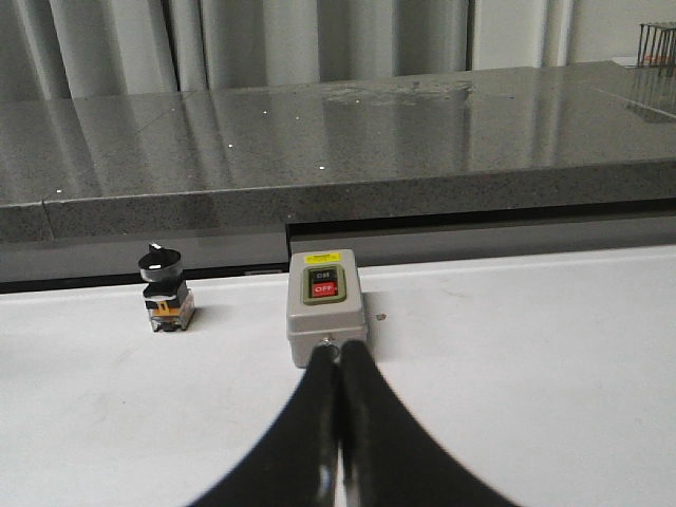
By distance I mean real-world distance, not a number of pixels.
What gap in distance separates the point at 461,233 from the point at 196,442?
1.051ft

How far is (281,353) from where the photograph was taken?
420 millimetres

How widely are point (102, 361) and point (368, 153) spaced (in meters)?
0.34

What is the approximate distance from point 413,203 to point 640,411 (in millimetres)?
251

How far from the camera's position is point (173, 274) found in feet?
1.44

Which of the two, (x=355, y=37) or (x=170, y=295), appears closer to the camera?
(x=170, y=295)

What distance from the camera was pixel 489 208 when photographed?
1.663 feet

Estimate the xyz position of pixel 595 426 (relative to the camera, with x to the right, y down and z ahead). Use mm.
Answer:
(165, 117, 332)

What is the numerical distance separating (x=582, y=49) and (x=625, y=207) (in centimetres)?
65.8

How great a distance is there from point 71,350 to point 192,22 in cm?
74.5

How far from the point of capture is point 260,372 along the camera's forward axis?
40.1cm

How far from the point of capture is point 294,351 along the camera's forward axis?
39.3 centimetres

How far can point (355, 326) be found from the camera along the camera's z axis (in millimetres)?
385

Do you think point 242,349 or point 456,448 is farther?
point 242,349

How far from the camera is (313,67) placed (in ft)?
3.46

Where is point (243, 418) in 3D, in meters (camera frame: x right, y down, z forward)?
(-0.062, 0.122, 0.359)

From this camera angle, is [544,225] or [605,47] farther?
[605,47]

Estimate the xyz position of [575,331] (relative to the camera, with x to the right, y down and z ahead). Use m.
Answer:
(0.193, 0.072, 0.421)

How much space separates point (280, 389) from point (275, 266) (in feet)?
0.60

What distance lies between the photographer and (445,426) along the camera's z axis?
340 millimetres

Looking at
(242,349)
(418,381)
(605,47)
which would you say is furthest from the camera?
(605,47)

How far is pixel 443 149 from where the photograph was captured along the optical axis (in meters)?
0.57

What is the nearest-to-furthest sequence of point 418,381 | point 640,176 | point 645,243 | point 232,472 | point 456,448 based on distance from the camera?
point 232,472 → point 456,448 → point 418,381 → point 640,176 → point 645,243
